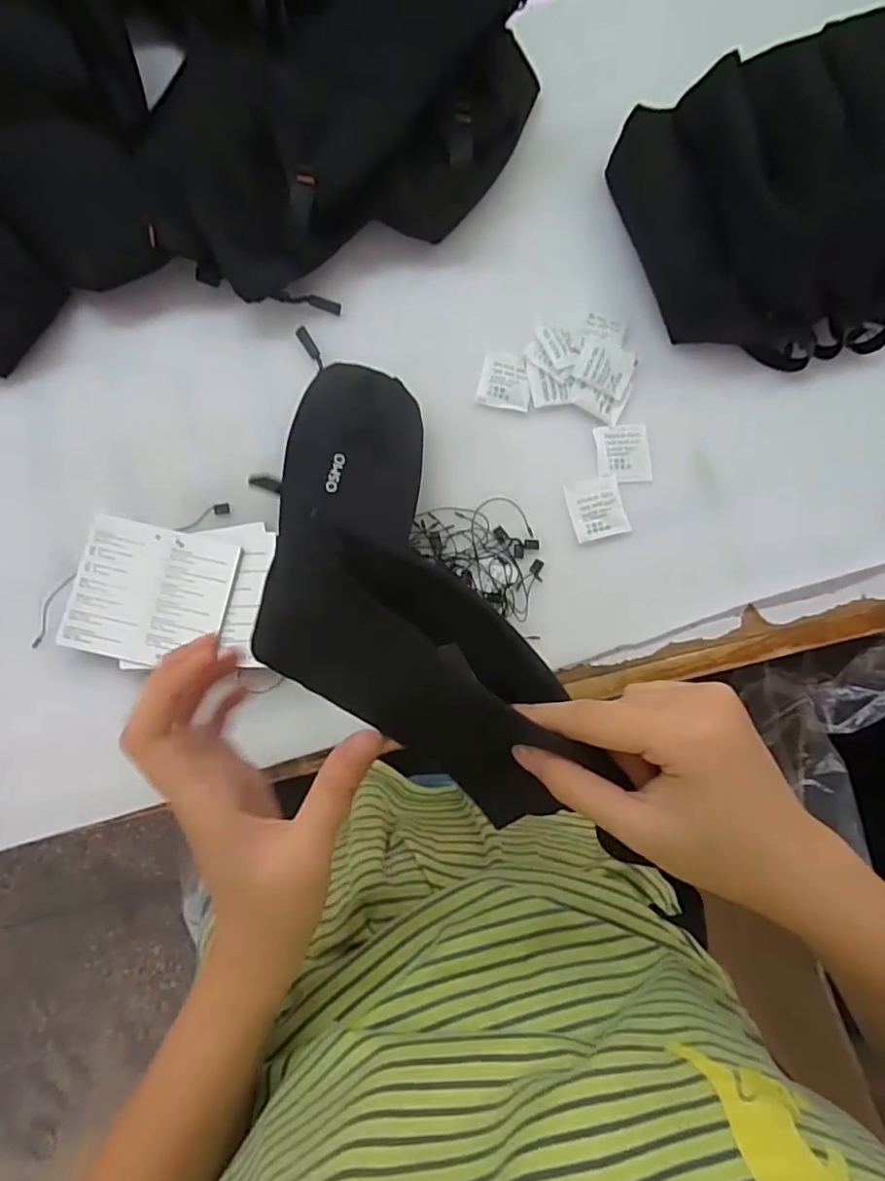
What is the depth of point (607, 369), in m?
0.44
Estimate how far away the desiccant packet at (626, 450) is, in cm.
43.7
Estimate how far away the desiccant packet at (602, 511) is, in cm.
43.1
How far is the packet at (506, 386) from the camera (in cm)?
44.1
